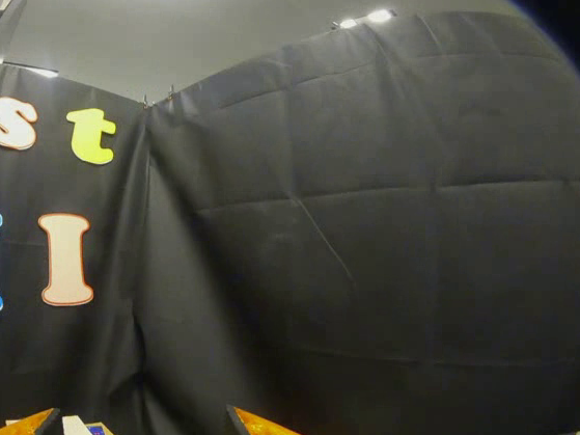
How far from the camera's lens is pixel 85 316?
809 millimetres

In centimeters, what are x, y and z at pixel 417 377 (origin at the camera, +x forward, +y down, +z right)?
(61.6, 35.0, 31.7)

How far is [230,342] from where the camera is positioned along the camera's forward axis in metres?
0.83

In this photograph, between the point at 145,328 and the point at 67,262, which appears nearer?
the point at 67,262

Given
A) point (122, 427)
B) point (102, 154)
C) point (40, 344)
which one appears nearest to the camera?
point (40, 344)

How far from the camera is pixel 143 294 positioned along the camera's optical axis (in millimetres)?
967

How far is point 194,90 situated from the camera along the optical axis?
115.6 centimetres

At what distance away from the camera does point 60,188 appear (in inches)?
33.02

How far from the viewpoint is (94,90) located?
3.592 feet

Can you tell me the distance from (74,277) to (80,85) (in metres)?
0.88

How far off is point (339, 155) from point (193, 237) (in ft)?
1.69

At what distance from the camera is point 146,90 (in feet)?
4.60

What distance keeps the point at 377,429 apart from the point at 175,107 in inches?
52.48

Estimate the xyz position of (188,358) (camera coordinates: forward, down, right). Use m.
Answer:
(0.847, 0.467, -0.274)

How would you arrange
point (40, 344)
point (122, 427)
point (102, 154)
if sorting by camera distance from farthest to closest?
point (102, 154) → point (122, 427) → point (40, 344)

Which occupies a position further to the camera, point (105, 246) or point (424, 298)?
point (105, 246)

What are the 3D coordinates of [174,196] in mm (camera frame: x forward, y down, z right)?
(1055, -83, -378)

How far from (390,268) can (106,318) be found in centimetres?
85.8

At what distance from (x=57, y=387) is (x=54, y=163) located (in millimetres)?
815

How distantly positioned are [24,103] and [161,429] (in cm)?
133.4

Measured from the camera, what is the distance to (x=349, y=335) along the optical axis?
27.83 inches

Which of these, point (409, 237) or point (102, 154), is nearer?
point (409, 237)

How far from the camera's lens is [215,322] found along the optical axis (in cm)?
86.5
